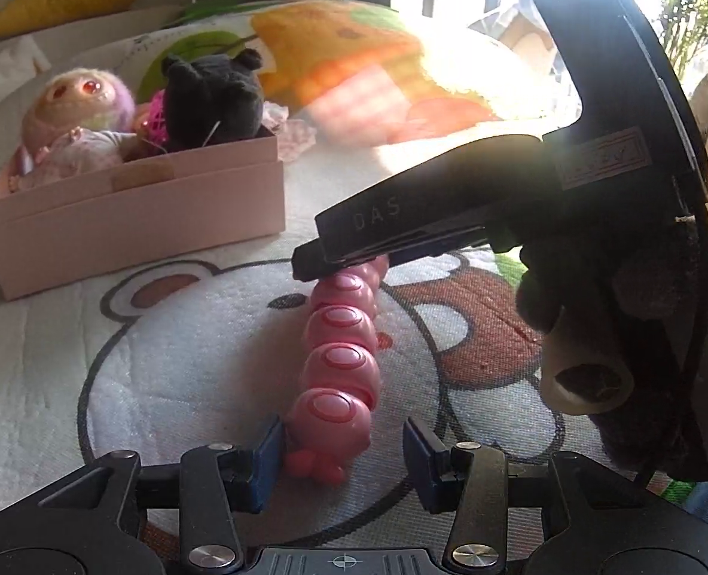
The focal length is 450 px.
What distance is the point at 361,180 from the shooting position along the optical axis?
1.282 feet

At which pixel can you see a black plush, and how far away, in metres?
[213,97], 0.245 metres

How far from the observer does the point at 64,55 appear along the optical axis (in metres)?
0.810

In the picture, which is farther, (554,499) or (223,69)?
(223,69)

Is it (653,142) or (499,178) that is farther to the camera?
(499,178)

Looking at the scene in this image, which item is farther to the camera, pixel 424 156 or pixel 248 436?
pixel 424 156

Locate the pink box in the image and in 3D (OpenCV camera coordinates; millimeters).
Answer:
(133,223), at (-132, -41, 245)

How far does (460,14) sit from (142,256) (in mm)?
3192

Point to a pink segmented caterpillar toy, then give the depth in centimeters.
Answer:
[342,360], 13.9 centimeters

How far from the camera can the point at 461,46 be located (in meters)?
0.529

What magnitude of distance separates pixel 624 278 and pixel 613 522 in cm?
8.6

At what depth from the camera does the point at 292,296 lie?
0.244 metres

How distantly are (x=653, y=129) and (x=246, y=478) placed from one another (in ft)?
0.432

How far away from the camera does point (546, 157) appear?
0.385ft

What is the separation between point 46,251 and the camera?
0.736ft

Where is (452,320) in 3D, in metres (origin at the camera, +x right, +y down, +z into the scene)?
(0.053, 0.017, 0.236)

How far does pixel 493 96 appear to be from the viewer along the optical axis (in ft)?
1.589

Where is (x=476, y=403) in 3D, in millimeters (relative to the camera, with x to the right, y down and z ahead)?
(54, 51, 188)

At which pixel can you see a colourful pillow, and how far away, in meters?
(342,49), 0.495 meters

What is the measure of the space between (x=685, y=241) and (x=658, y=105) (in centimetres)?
4.2

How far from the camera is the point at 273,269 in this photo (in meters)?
0.266

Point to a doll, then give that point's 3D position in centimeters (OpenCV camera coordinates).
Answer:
(73,121), at (-19.5, -12.0, 25.4)
